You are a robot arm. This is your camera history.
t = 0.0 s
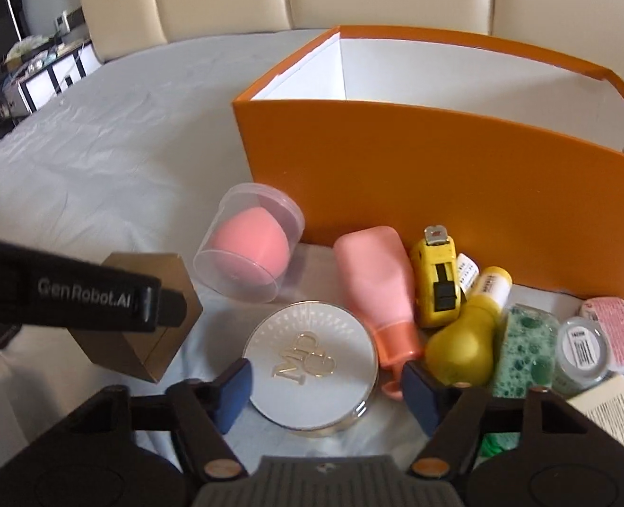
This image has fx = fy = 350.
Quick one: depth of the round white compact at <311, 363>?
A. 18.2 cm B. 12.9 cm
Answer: A
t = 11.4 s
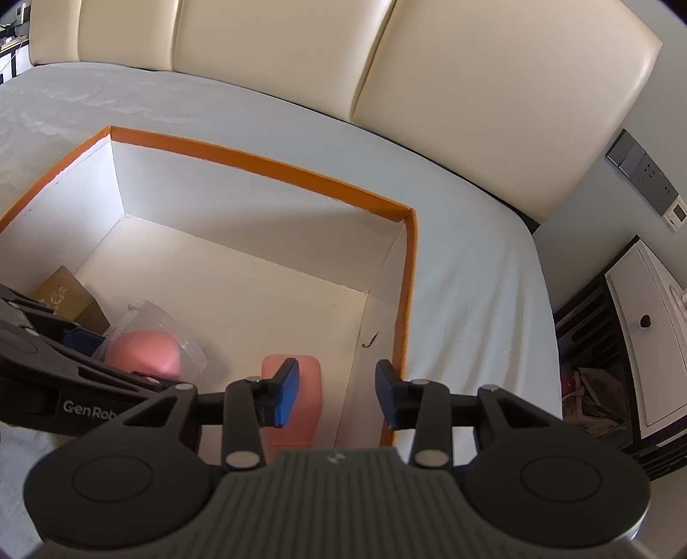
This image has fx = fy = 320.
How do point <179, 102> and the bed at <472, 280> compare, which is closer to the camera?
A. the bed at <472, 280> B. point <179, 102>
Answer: A
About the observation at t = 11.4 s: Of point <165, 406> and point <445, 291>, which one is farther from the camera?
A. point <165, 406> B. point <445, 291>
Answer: B
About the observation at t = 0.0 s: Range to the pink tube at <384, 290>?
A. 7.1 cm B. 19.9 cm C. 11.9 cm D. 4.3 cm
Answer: B
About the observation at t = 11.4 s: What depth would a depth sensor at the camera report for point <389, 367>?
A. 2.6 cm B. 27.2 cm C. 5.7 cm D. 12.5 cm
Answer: D
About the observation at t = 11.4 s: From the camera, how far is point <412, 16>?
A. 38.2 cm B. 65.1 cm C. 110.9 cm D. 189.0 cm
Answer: A
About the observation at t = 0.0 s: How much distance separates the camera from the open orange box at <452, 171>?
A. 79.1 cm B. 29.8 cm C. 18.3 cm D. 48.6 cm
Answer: C
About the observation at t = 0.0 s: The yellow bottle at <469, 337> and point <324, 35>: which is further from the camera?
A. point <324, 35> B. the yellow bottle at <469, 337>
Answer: A
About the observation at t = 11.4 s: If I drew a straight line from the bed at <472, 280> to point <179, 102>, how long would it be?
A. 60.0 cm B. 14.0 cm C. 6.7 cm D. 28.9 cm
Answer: A
